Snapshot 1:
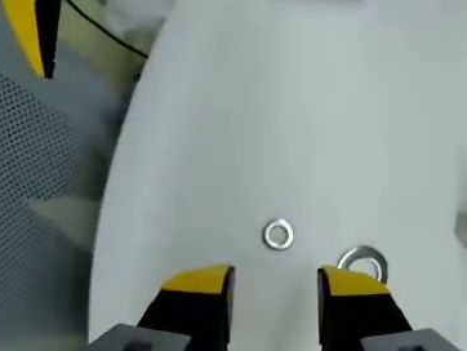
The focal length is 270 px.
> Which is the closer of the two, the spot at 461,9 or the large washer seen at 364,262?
large washer seen at 364,262
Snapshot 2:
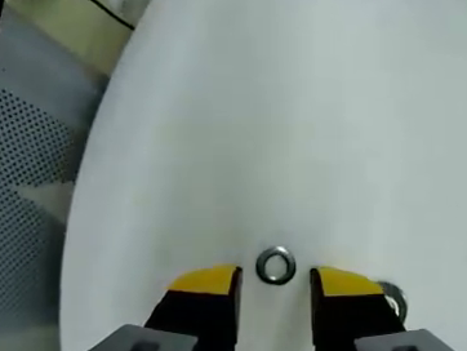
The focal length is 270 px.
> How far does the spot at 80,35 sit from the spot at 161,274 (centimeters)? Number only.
119.3
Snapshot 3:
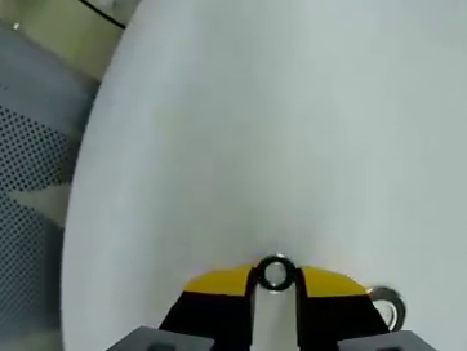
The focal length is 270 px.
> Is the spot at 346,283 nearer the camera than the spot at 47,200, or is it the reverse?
spot at 346,283
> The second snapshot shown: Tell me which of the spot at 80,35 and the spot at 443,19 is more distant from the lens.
spot at 80,35
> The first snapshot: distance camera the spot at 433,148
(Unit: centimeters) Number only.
16.5
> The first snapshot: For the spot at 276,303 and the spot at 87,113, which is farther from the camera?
spot at 87,113
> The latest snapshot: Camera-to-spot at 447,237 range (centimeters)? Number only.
11.4
